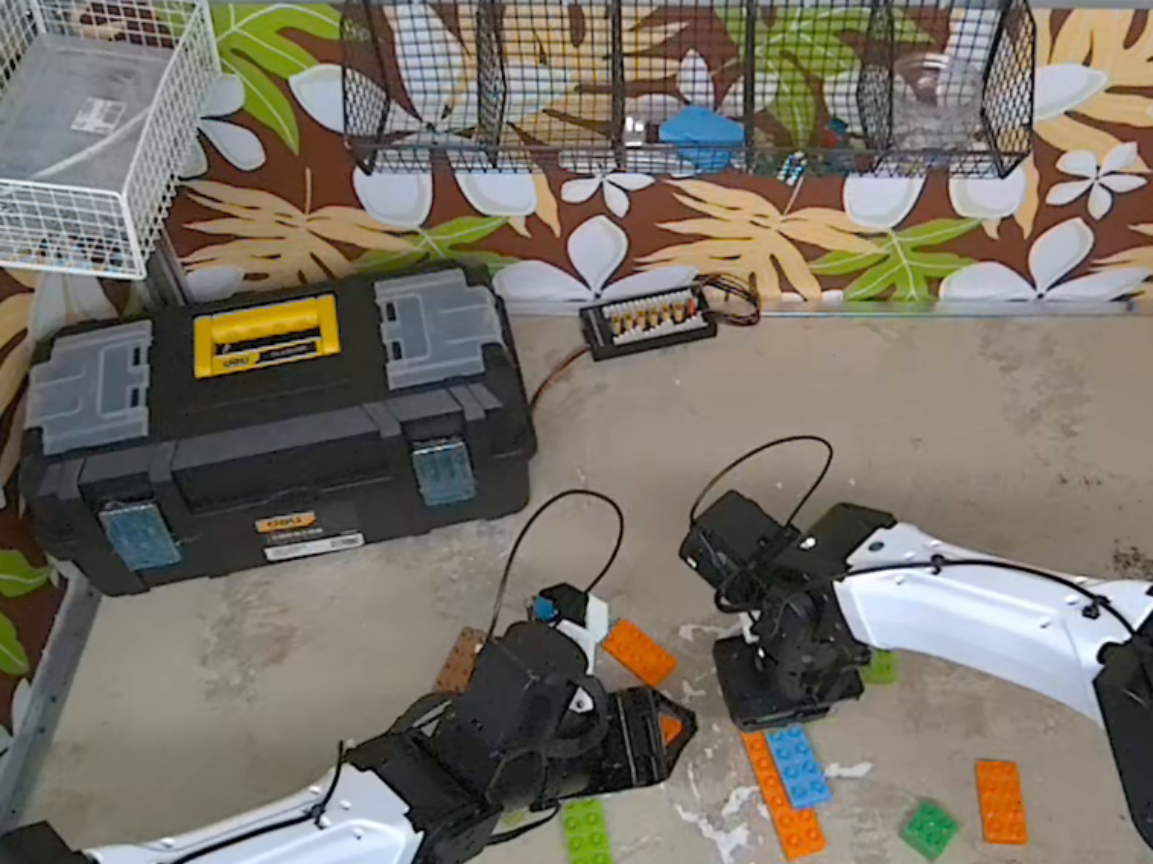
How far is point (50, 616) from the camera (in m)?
1.04
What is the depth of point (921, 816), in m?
0.87
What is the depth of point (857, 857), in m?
0.86
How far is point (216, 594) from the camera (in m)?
1.01
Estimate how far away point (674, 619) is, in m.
0.99
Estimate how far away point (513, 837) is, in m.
0.75
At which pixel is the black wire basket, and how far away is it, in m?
(676, 49), 0.990 m
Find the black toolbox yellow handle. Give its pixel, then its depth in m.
(225, 425), 0.909 m
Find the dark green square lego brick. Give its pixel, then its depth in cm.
(927, 826), 86.4 cm
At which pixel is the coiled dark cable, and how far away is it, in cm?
(756, 314), 122.9 cm
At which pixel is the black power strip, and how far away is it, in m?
(615, 329), 1.200 m
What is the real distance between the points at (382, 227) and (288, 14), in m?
0.26
